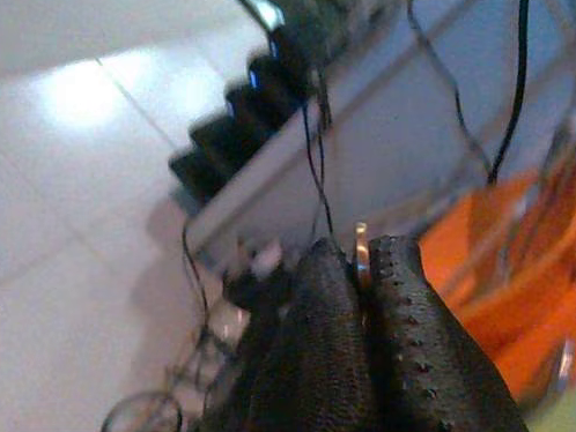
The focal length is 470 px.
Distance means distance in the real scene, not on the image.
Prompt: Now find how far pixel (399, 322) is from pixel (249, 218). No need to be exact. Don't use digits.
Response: sixty-nine centimetres

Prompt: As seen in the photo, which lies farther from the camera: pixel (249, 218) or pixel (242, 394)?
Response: pixel (249, 218)

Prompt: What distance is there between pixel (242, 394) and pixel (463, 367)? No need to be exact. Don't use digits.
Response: forty-four centimetres

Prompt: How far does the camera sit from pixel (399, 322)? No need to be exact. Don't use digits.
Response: seven centimetres

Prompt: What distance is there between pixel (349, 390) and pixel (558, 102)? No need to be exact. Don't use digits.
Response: forty-nine centimetres

